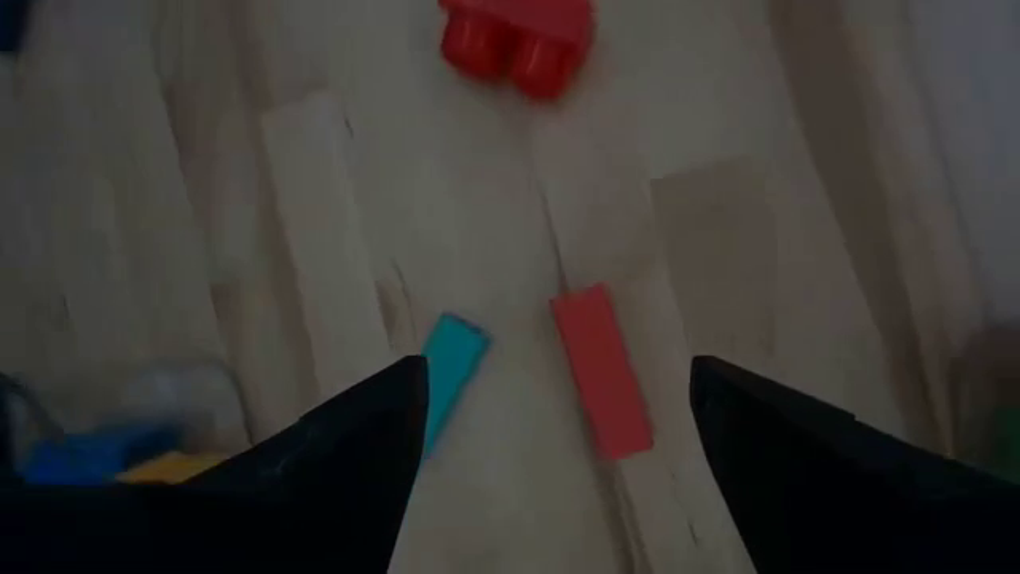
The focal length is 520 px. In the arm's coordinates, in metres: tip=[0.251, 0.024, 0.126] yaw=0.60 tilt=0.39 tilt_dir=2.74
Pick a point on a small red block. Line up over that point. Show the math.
Small red block: pixel (582, 310)
Where the gripper would land: (600, 322)
Offset right in the image ~ -0.007 m
Offset up in the image ~ 0.006 m
Image right, in the arm's axes = (cos(yaw), sin(yaw)) = (cos(0.60), sin(0.60)) = (0.825, 0.565)
Image up, in the arm's axes = (-sin(yaw), cos(yaw)) = (-0.565, 0.825)
Move = offset right * image right + offset up * image up = -0.007 * (0.825, 0.565) + 0.006 * (-0.565, 0.825) = (-0.009, 0.001) m
Target = tip + move = (0.251, 0.024) + (-0.009, 0.001) = (0.242, 0.025) m
Length of the move = sqrt((-0.009)**2 + 0.001**2) = 0.009 m
Already lined up (within 0.02 m)? 0.009 < 0.02, so yes
